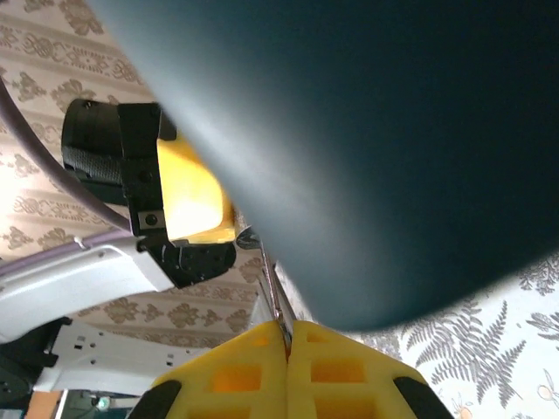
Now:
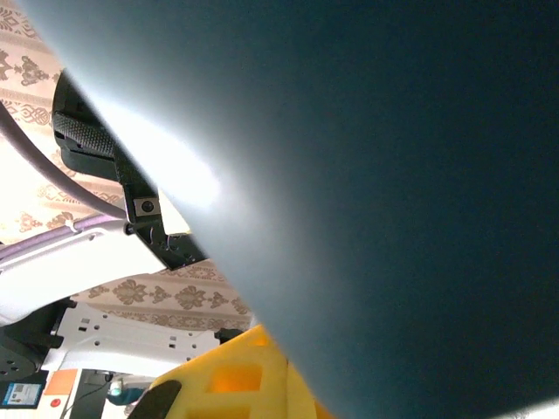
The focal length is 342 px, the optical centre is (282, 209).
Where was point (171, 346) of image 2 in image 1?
[168, 363]
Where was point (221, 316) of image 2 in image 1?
[214, 334]
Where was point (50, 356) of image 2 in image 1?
[43, 376]
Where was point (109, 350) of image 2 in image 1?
[106, 369]
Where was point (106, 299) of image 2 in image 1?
[97, 318]
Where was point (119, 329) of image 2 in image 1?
[115, 347]
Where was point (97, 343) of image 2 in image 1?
[93, 361]
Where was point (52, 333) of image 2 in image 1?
[46, 351]
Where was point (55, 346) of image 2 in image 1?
[49, 366]
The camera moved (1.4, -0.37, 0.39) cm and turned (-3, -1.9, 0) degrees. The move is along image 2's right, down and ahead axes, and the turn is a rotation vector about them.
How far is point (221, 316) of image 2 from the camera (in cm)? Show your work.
Match in image 1: (214, 334)
Lens distortion: small
With the camera's turn undone = (214, 334) rotated by (3, 1.9, 0) degrees = (227, 313)
Shift in x = 227 - 221 = 6 px, too small to triangulate
Depth by eye ≈ 84.3 cm
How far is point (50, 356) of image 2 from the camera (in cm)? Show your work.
Match in image 1: (43, 376)
Lens distortion: small
With the camera's turn undone = (43, 376) rotated by (3, 1.9, 0) degrees = (65, 351)
Shift in x = 65 - 50 = 15 px
Pixels from centre = 65 - 282 = -217 px
Depth = (focal length × move right - pixels from centre × move ahead) / shift = (342 × 1.4 - (-217) × 0.39) / 15 = (478.8 - (-84.63)) / 15 = 563.43 / 15 = 37.6 cm
